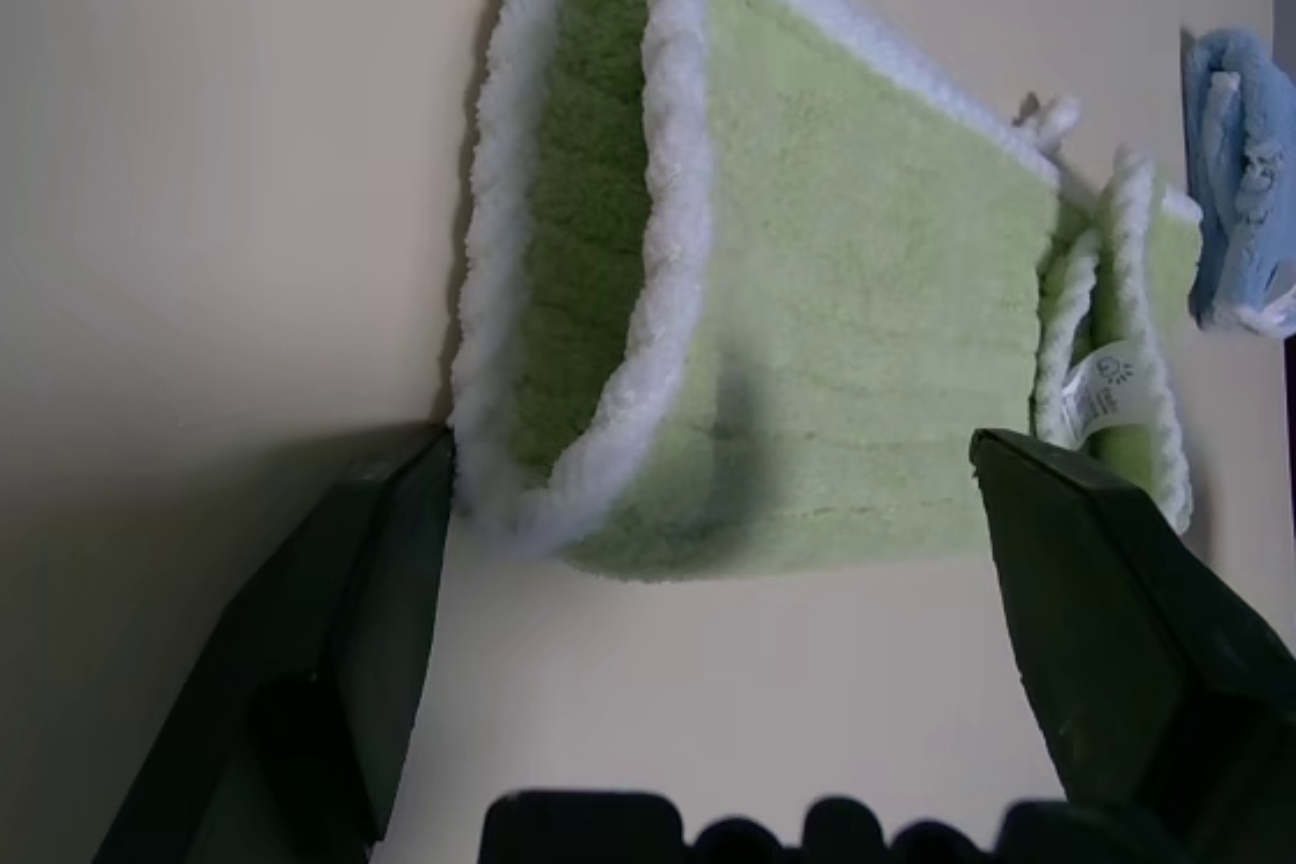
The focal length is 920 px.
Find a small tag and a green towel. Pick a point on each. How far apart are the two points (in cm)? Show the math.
Small tag: at (1104, 394), depth ≈ 22.7 cm
Green towel: at (770, 267), depth ≈ 14.1 cm
Gap in the image plane ≈ 10.0 cm
Depth gap = 22.7 - 14.1 = 8.6 cm
Total distance = √(gap in the image plane² + depth gap²) = √(10.0² + 8.6²) = 13.2 cm
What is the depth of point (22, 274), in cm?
9.1
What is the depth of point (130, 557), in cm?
9.8
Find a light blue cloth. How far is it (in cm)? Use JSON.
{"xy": [1227, 163], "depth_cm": 41.8}
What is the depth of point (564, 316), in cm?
12.8
